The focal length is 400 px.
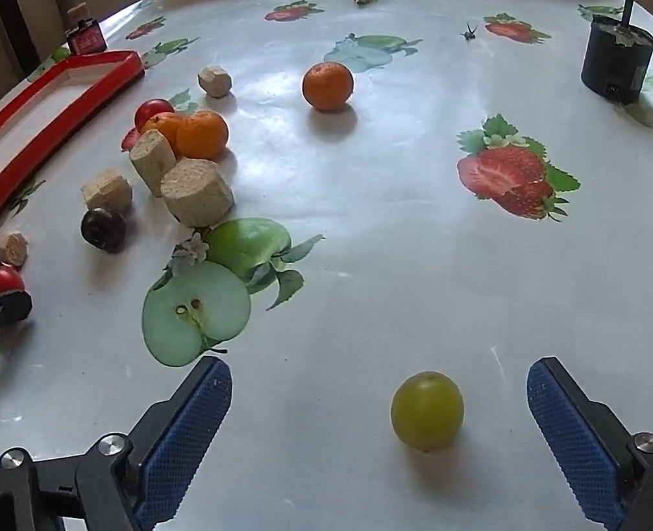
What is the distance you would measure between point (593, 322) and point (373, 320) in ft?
0.329

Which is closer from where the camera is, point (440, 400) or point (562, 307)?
point (440, 400)

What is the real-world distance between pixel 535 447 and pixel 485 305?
0.216 feet

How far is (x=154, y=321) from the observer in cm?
18.4

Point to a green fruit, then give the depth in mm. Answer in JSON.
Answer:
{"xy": [427, 411], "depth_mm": 120}

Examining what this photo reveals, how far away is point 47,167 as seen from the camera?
0.296 metres

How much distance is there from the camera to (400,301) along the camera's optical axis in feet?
0.565

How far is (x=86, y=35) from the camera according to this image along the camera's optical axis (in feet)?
1.470

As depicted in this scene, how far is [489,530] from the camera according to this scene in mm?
109

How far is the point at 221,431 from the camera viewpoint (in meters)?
0.148

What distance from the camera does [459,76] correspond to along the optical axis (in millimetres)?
282

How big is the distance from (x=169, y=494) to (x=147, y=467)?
11 mm

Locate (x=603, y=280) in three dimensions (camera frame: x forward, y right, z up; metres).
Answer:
(0.159, 0.132, -0.008)

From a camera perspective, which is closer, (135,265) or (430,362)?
(430,362)

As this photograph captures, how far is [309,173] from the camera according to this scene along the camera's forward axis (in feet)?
0.758

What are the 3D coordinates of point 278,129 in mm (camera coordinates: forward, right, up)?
(264, -35, 93)

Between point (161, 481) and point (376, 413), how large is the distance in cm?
9.2

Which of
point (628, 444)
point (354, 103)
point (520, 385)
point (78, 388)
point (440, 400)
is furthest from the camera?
point (354, 103)
